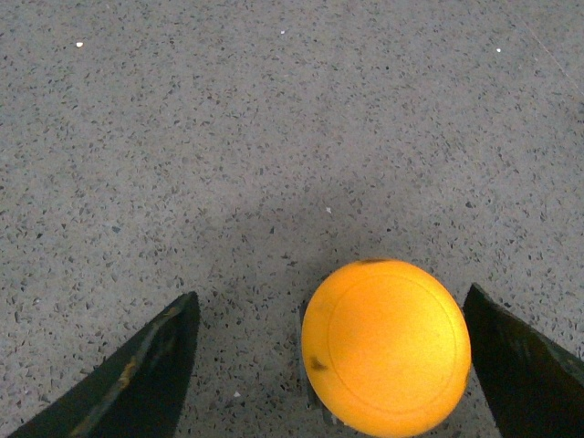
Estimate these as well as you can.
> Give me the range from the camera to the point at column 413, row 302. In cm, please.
around 8.0 centimeters
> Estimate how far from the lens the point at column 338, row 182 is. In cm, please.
around 18.2 centimeters
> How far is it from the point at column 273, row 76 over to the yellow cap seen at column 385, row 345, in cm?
around 17.6 centimeters
